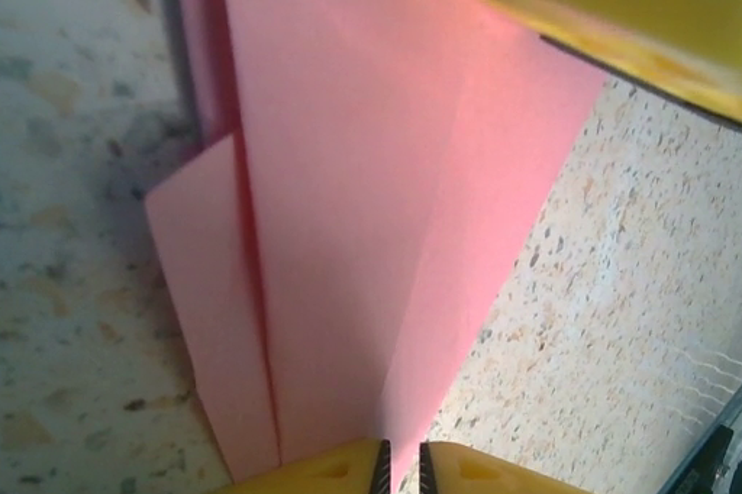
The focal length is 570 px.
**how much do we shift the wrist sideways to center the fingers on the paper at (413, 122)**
The side offset from the fingertips to the paper at (413, 122) works out to 0.1 cm to the right.

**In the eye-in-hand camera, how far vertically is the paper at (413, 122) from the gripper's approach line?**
To bring the jaws onto the paper at (413, 122) vertically in the wrist view, the gripper should travel 5.5 cm up.

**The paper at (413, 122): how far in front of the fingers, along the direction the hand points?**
Projected onto the approach axis, the distance from the fingertips to the paper at (413, 122) comes to 0.7 cm.

